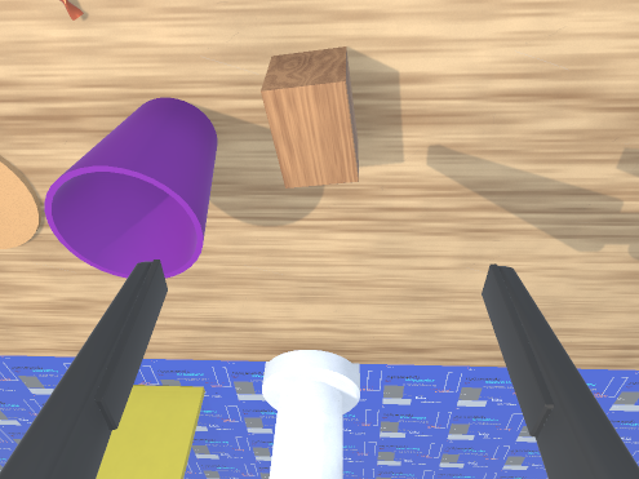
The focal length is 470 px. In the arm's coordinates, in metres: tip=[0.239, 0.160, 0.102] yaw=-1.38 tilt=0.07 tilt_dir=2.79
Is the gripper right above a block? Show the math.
Block: pixel (313, 118)
Going straight down, the gripper lands at: (333, 100)
Gap right in the image ≈ -0.010 m
Gap up in the image ≈ -0.010 m
Image right, in the arm's axes = (cos(yaw), sin(yaw)) = (cos(-1.38), sin(-1.38)) = (0.190, -0.982)
Image up, in the arm's axes = (-sin(yaw), cos(yaw)) = (0.982, 0.190)
Move = gap right · image right + gap up · image up = -0.010 · (0.190, -0.982) + (-0.010) · (0.982, 0.190) = (-0.012, 0.008) m
Goal = tip + move = (0.239, 0.160) + (-0.012, 0.008) = (0.227, 0.168) m
Distance to move = √((-0.012)² + 0.008²) = 0.014 m
Lined up (within 0.02 m)? 0.014 < 0.02, so yes
